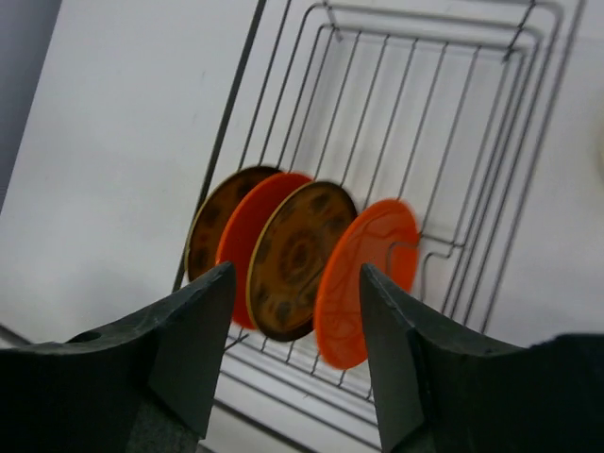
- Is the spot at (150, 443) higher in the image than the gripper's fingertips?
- no
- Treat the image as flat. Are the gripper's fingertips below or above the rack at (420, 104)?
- below
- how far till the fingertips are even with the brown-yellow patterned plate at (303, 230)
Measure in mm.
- ~125 mm
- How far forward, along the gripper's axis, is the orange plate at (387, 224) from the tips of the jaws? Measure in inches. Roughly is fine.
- ~5 in
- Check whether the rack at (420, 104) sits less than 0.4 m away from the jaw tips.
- yes
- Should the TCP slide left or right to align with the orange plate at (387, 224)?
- right
